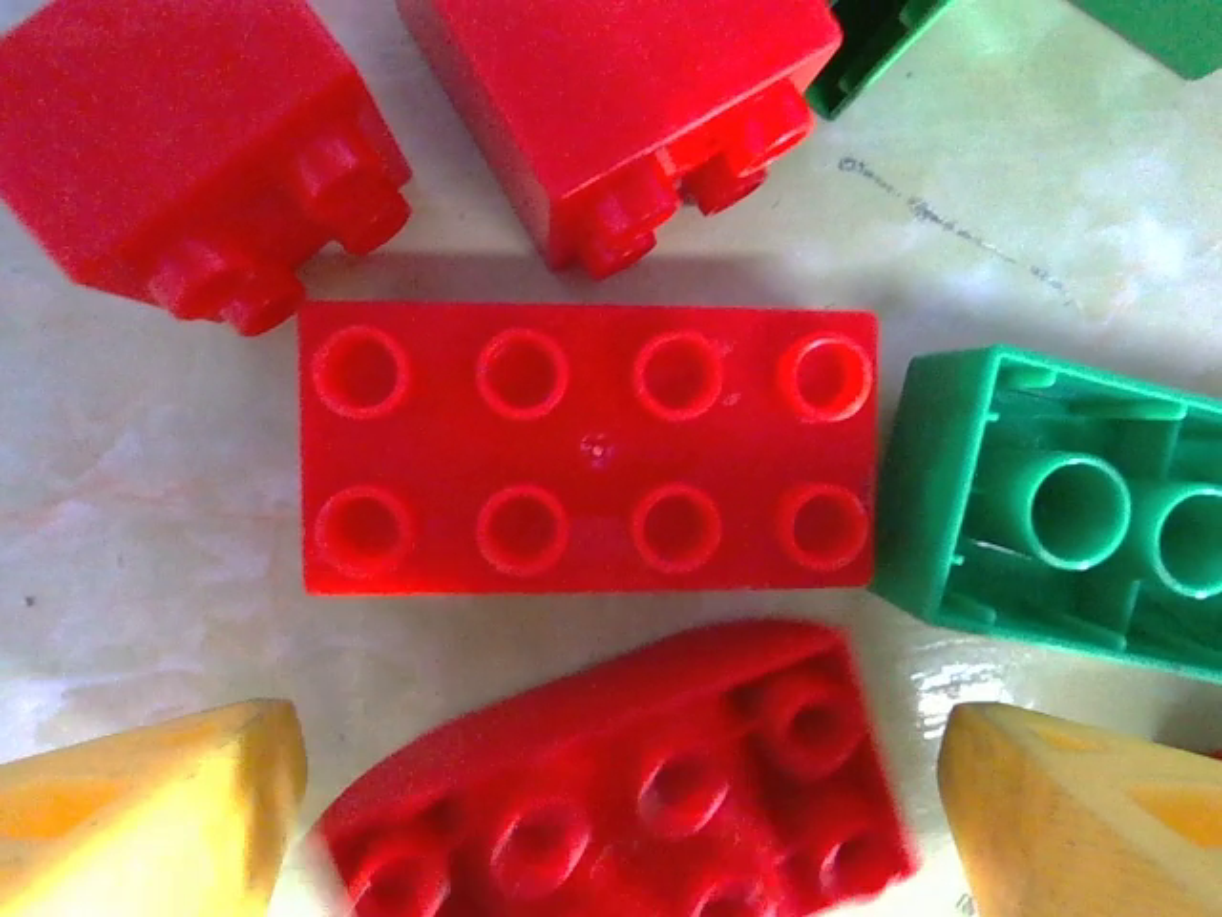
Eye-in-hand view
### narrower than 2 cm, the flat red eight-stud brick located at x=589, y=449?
No

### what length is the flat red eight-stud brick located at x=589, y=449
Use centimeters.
About 6.1 cm

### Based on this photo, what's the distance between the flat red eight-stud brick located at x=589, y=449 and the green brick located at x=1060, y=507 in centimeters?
About 5.7 cm

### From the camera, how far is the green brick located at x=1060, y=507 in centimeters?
About 8.9 cm

